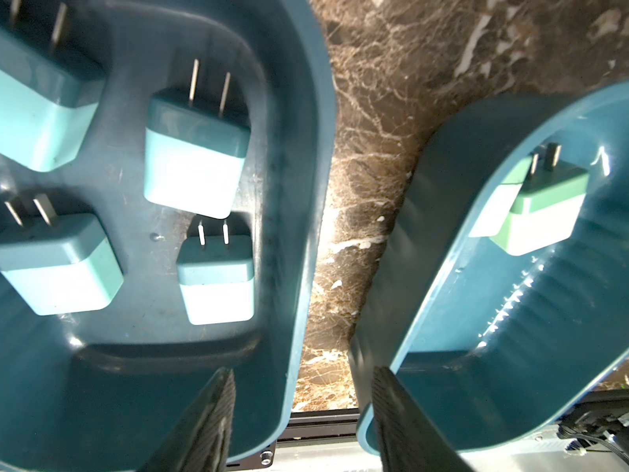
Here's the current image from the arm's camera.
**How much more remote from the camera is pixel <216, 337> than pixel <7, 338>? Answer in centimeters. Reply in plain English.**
6.7 cm.

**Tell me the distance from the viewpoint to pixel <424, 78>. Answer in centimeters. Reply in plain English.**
The camera is 13.9 cm from pixel <424, 78>.

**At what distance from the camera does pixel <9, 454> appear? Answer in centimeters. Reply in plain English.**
Pixel <9, 454> sits about 13.2 cm away.

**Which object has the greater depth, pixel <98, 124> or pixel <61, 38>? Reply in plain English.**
It's pixel <98, 124>.

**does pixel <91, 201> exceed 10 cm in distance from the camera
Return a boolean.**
true

